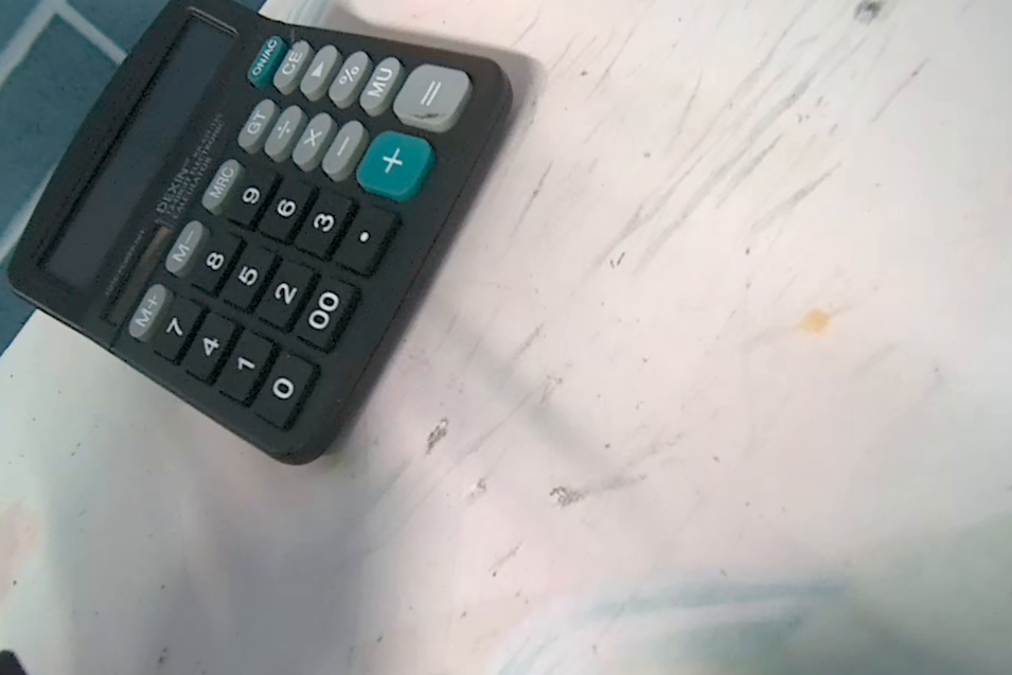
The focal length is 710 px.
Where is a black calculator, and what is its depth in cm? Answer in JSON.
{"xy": [264, 179], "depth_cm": 21.2}
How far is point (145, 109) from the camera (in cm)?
23.9
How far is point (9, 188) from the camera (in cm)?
35.0
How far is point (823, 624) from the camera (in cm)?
11.9
